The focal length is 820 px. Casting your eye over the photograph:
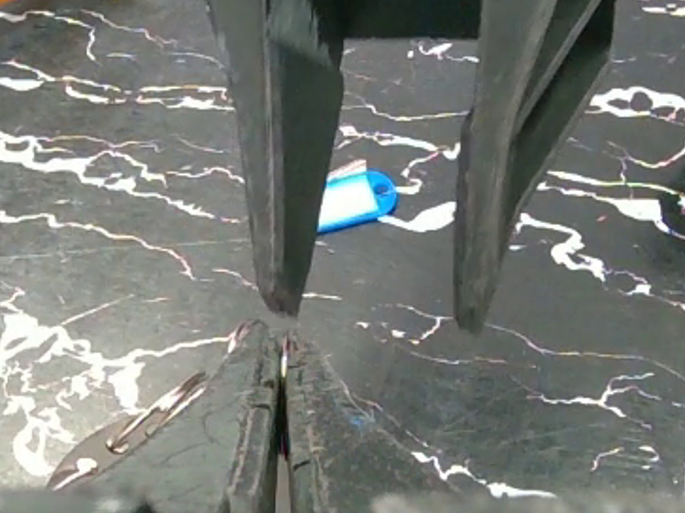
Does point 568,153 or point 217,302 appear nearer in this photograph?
point 217,302

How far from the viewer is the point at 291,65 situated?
15.9cm

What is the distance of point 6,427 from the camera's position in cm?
27.9

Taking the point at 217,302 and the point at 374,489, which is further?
the point at 217,302

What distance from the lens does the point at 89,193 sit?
361mm

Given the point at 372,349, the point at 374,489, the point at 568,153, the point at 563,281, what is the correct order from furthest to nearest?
the point at 568,153, the point at 563,281, the point at 372,349, the point at 374,489

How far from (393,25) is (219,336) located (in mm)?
150

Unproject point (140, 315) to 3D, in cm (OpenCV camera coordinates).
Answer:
(-7.9, 2.3, 31.3)

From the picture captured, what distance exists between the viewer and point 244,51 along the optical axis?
0.15 metres

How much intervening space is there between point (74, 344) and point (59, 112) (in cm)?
15.2

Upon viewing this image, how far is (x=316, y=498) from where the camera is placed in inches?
2.85

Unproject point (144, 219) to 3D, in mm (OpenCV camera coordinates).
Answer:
(-86, -16, 349)

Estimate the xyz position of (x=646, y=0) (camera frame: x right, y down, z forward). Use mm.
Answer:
(170, -144, 466)

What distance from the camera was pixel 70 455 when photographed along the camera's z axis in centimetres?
27.1

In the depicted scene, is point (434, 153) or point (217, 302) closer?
point (217, 302)

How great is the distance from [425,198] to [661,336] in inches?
4.32

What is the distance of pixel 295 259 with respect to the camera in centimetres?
16.9

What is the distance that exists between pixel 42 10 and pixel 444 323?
0.32 metres

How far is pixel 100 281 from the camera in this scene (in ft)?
1.06

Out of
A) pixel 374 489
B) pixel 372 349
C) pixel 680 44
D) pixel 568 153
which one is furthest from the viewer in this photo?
pixel 680 44

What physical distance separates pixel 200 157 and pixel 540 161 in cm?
22.7

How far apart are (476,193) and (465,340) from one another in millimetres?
162

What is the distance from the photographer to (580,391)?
0.947 feet
